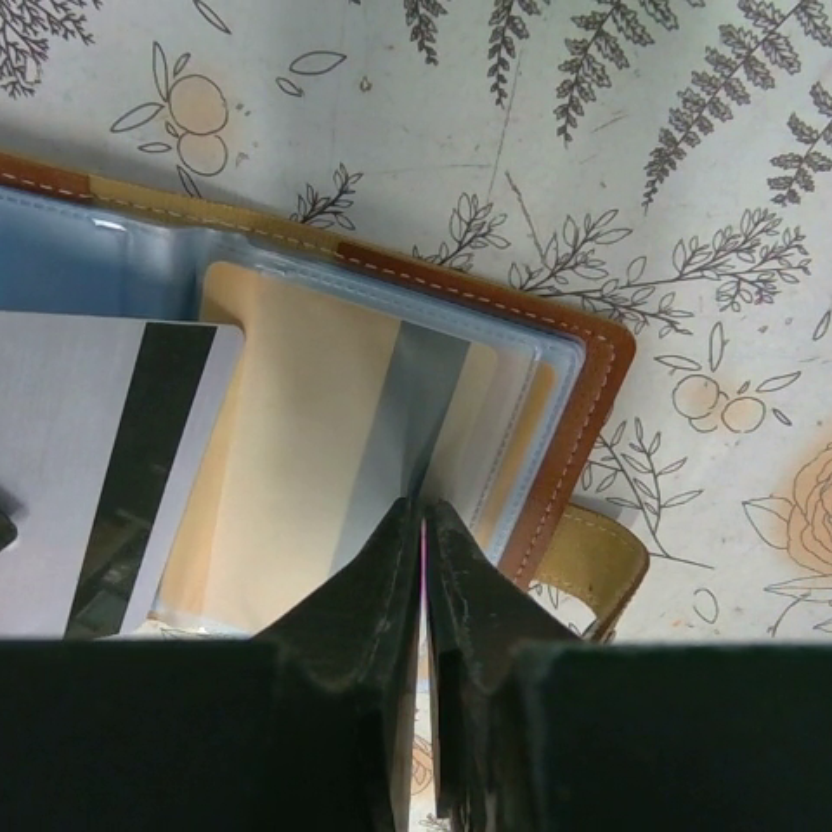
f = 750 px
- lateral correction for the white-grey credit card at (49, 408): Left.
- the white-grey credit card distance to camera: 124 mm.
